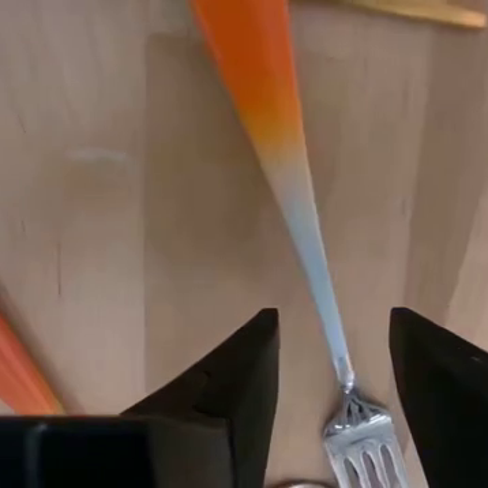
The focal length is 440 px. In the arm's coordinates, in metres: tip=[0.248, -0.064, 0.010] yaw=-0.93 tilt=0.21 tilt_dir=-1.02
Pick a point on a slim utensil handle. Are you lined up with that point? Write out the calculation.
Slim utensil handle: at (243, 25)
Spot straight below the gripper: (320, 284)
Offset right in the picture: about -0.020 m
Offset up in the picture: about 0.066 m
Picture right, in the arm's axes = (cos(yaw), sin(yaw)) = (cos(-0.93), sin(-0.93)) = (0.598, -0.802)
Picture up, in the arm's axes = (-sin(yaw), cos(yaw)) = (0.802, 0.598)
Move = offset right * picture right + offset up * picture up = -0.020 * (0.598, -0.802) + 0.066 * (0.802, 0.598) = (0.041, 0.056) m
Target = tip + move = (0.248, -0.064) + (0.041, 0.056) = (0.289, -0.008) m
Length of the move = sqrt(0.041^2 + 0.056^2) = 0.069 m
Lined up (within 0.02 m)? 0.069 >= 0.02, so no
